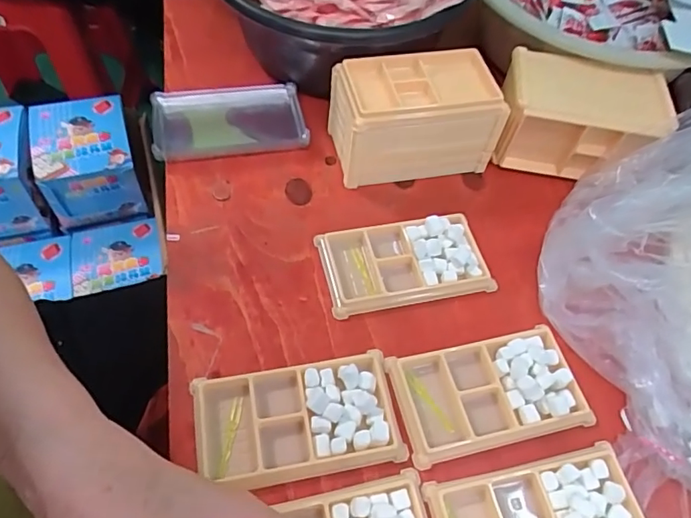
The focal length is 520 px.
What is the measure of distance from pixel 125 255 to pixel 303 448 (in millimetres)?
622

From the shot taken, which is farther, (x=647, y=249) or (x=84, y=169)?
(x=84, y=169)

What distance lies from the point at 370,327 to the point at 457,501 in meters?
0.135

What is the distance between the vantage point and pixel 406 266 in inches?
16.98

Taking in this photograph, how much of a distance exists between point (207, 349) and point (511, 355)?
0.227 meters

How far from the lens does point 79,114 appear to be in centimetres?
85.0

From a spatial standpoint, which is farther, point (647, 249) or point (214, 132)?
point (214, 132)

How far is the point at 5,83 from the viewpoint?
1.422 metres

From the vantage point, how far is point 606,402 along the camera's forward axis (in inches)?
15.11

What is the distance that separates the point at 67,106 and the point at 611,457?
896 mm

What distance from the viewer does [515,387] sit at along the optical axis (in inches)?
14.79

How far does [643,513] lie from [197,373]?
314mm

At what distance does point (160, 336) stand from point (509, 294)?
1.181 ft

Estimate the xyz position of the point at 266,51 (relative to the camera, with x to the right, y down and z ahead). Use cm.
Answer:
(-8.1, -21.2, 52.9)

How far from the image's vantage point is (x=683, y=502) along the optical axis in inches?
13.40

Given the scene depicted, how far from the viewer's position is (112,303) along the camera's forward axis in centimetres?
55.2

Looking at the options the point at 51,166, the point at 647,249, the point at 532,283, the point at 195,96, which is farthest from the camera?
the point at 51,166

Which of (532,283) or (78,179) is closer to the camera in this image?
(532,283)

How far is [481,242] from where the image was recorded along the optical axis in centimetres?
45.8

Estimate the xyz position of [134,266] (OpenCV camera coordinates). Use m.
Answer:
(-0.345, 0.012, 0.847)

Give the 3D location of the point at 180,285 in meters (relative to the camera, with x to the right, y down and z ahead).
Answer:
(-0.131, 0.021, 0.409)

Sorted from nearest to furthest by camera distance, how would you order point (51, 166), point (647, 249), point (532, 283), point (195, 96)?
point (647, 249) → point (532, 283) → point (195, 96) → point (51, 166)

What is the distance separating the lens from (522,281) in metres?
0.441
